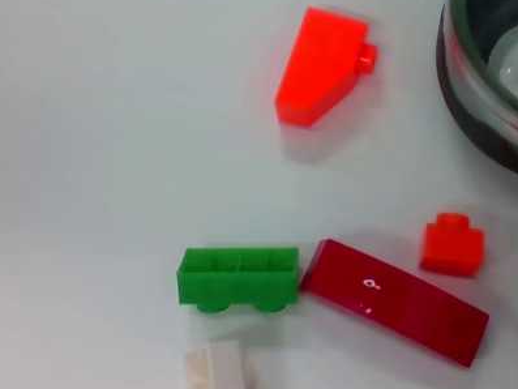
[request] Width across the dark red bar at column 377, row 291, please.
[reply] I'd put it at 1.5 cm.
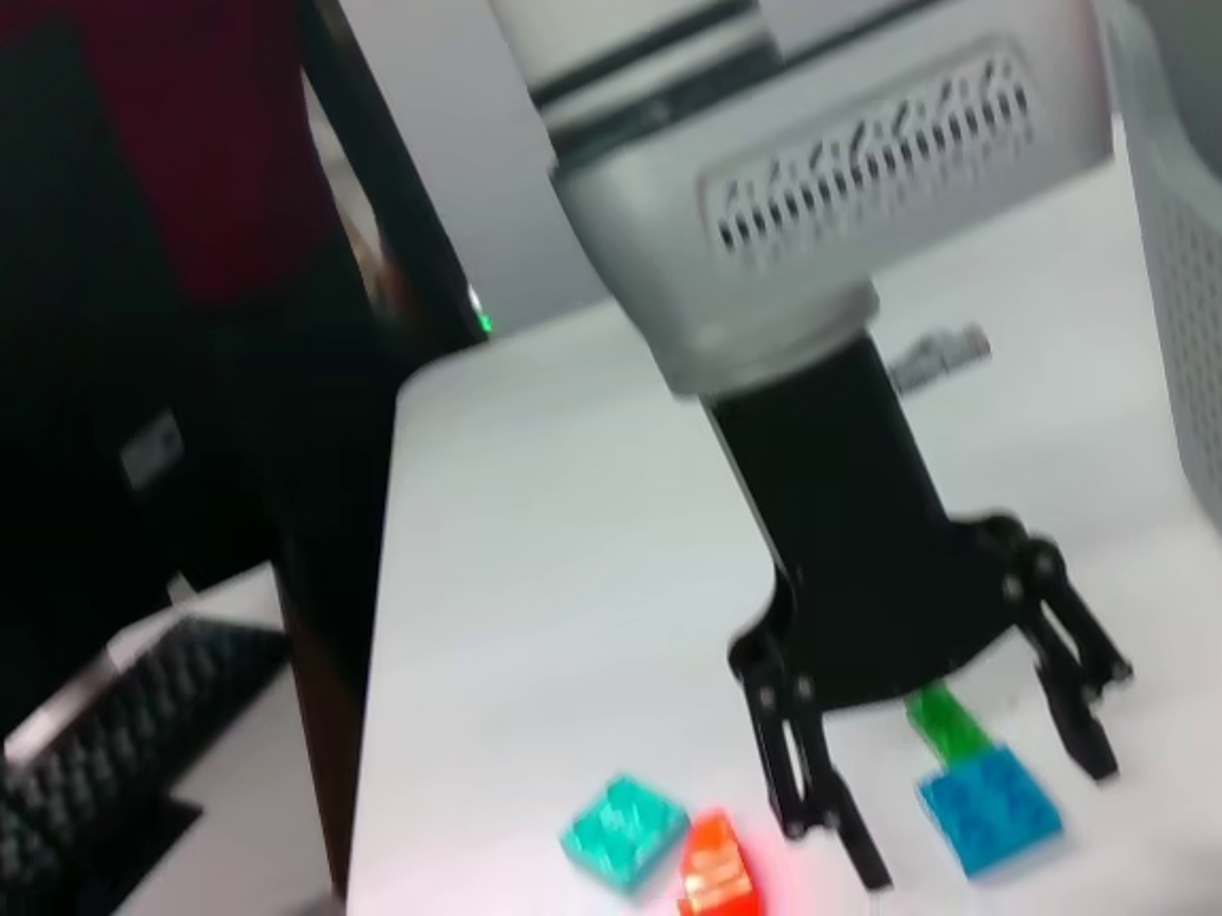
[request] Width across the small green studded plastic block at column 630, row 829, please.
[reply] I'd put it at 3.1 cm.
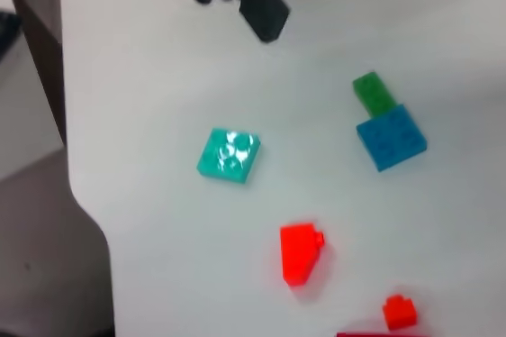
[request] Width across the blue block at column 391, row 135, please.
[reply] I'd put it at 3.1 cm.
